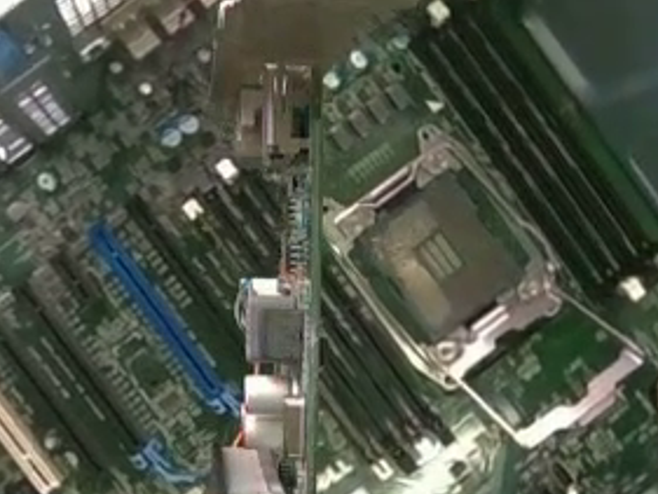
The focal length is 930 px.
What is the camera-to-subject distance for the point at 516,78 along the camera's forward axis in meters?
0.43

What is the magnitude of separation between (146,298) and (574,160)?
20.0cm

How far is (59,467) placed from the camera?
15.36 inches

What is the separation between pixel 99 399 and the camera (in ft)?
1.28

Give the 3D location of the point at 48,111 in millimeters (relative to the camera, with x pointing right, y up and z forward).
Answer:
(-108, 52, 348)

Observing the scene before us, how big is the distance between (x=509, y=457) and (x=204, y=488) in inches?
5.40

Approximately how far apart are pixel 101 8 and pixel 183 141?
72 mm

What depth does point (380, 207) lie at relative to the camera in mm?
415

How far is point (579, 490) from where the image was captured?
0.43 meters

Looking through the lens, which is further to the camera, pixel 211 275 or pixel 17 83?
pixel 211 275

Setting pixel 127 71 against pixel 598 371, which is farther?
pixel 598 371

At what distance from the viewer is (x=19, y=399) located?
390mm

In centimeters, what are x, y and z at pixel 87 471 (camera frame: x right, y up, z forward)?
(-10.6, -9.9, 39.2)

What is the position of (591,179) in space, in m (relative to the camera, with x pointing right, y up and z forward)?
(0.115, 0.030, 0.428)

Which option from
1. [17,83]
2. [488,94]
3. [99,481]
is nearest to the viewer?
[17,83]

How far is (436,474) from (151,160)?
0.620 ft

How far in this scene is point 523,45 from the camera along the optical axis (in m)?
0.43

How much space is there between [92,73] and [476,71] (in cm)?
16.8

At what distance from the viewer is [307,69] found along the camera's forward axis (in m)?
0.14

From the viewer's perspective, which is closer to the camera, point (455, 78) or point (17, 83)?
point (17, 83)

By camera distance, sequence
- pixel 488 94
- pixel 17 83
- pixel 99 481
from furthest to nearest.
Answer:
pixel 488 94 → pixel 99 481 → pixel 17 83

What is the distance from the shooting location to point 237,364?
1.320 feet

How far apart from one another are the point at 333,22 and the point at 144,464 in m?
0.30
